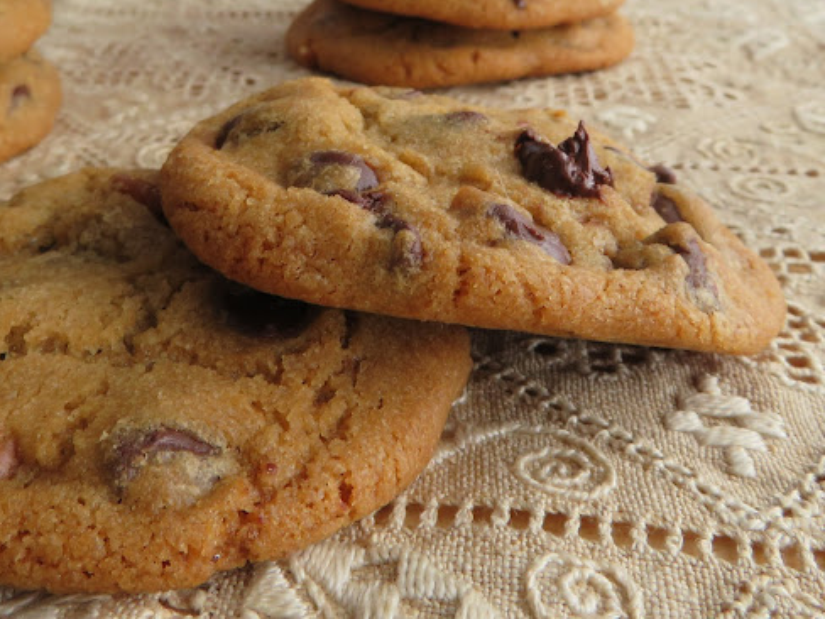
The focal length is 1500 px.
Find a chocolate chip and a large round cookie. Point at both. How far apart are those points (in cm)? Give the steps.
Chocolate chip: pixel (151, 450), depth ≈ 16.5 cm
Large round cookie: pixel (90, 398), depth ≈ 17.3 cm
Gap in the image plane ≈ 0.9 cm
Depth gap = 17.3 − 16.5 = 0.8 cm
Distance = √(gap in the image plane² + depth gap²) = √(0.9² + 0.8²) = 1.2 cm
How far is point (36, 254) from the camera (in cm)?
20.3
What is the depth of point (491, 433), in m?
0.185
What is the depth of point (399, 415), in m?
0.174
